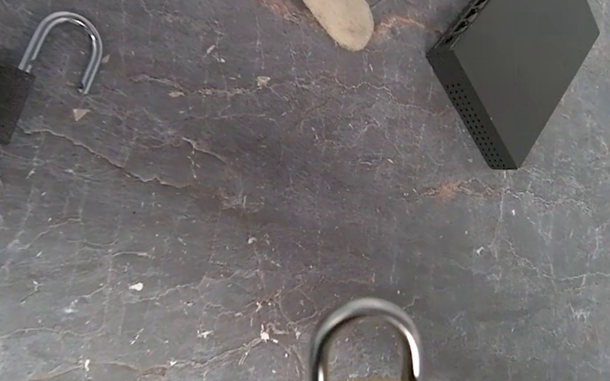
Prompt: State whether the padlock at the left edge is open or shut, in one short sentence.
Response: The padlock at the left edge is open.

Prompt: does the spot at x=418, y=316 exceed 0.7 metres in distance from the camera
Yes or no?
Response: no

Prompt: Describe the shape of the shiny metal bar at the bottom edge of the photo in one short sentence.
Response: It is shaped like an upside-down U.

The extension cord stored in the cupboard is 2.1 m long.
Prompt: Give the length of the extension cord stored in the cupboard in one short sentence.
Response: The extension cord is 2.1 m long.

Prompt: Depth of the spot near x=171, y=345 from the viewer? Answer in a sentence.
Response: It's about 0.251 metres away.

Prompt: How far does the spot at x=28, y=231 lie from the point of view of this shot? Answer in a sentence.
Response: The spot at x=28, y=231 sits about 0.220 metres away.

Prompt: Depth reading at the spot at x=574, y=219? Tell me briefly.
Response: 0.428 metres, roughly.

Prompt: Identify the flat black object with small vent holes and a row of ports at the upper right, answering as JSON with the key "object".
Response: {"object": "network switch"}

